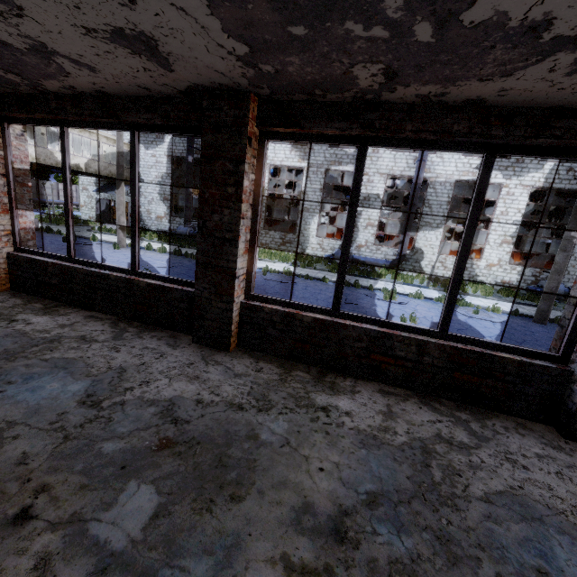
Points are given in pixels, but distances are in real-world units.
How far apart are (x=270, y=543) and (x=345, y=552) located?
462 millimetres

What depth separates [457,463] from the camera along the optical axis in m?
2.54

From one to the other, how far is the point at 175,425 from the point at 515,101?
14.1ft

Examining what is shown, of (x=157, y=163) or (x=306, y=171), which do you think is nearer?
(x=306, y=171)

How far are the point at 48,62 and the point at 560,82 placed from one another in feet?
16.1

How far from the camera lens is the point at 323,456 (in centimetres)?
243

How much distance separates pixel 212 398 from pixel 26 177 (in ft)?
17.9

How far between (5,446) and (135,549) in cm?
138

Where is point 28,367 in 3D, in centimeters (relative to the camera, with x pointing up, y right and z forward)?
(-85, -281, 311)

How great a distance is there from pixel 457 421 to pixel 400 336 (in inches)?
41.2

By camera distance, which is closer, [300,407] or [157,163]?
[300,407]

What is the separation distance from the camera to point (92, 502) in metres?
1.84

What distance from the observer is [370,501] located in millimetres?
2088

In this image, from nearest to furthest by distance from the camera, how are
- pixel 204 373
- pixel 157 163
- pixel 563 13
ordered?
pixel 563 13 → pixel 204 373 → pixel 157 163

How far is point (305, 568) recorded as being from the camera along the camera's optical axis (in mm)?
1640

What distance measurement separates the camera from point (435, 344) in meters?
3.42

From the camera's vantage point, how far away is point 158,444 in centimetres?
235

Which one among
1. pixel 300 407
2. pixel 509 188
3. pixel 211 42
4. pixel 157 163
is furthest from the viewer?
pixel 157 163

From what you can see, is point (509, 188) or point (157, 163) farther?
point (157, 163)

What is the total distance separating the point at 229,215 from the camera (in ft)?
11.8

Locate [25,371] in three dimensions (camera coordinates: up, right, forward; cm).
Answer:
(-88, -276, 303)

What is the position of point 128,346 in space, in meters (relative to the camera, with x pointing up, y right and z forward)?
(-0.77, -2.11, 3.81)

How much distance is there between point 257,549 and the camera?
170 cm
